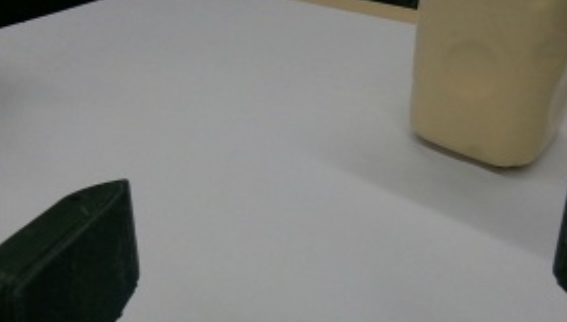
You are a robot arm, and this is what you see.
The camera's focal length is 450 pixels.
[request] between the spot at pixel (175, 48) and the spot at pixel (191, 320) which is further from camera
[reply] spot at pixel (175, 48)
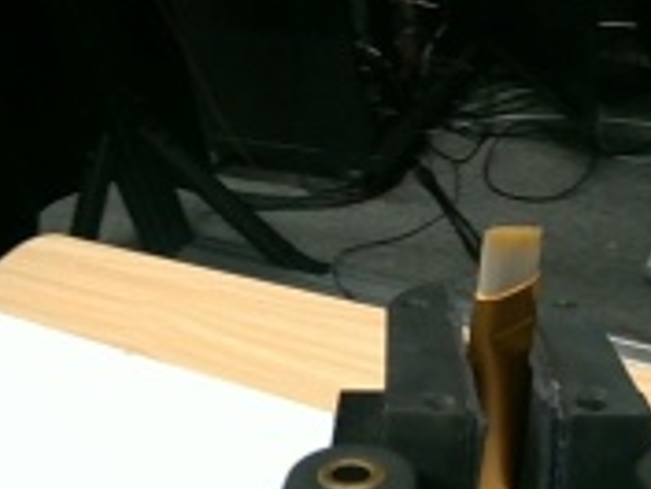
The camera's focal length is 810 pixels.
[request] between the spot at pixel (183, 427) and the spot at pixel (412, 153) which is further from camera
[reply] spot at pixel (412, 153)
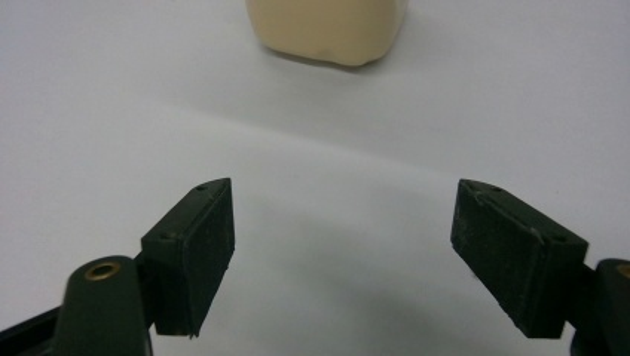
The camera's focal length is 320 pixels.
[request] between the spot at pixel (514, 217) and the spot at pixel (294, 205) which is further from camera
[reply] spot at pixel (294, 205)
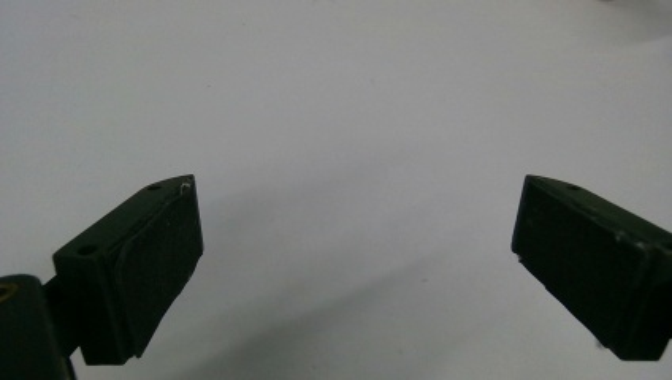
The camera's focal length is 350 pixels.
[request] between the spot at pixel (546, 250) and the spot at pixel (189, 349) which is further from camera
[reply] spot at pixel (189, 349)
